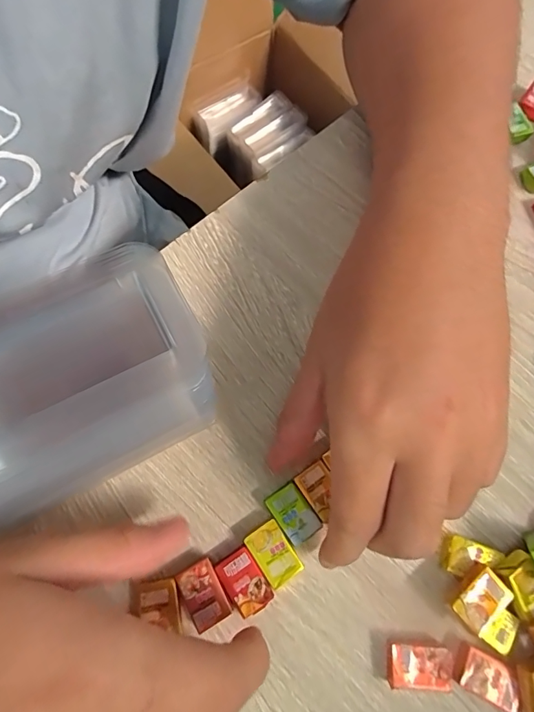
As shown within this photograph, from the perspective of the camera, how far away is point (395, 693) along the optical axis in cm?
18.6

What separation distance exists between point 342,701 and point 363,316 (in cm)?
16.7

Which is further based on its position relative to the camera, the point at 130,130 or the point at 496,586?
the point at 130,130

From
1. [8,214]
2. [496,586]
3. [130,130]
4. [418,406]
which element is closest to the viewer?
[418,406]

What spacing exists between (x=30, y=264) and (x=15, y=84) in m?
0.132

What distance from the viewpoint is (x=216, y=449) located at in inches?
8.38

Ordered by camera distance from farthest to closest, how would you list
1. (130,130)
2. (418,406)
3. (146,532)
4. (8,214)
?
(130,130) > (8,214) > (146,532) > (418,406)

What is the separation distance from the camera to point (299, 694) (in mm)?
184

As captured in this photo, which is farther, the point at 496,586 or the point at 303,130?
the point at 303,130

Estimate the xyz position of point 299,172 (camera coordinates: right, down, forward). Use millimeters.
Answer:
(20, -117, 270)

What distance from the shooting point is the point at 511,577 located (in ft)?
0.618

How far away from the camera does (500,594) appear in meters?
0.185

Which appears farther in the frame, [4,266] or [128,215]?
[128,215]

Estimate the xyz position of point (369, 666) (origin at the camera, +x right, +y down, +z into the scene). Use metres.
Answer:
(0.045, 0.138, 0.188)

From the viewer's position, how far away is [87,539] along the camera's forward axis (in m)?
0.150

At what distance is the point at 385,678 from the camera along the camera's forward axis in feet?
0.613

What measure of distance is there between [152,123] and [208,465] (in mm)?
223

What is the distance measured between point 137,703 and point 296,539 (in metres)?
0.093

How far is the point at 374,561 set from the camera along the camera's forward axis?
20.1 cm

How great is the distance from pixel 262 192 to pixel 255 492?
0.178 meters

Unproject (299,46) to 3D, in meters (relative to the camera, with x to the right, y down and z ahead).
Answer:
(0.060, -0.577, 0.790)

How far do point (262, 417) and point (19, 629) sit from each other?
129mm

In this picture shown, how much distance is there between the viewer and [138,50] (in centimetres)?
22.9
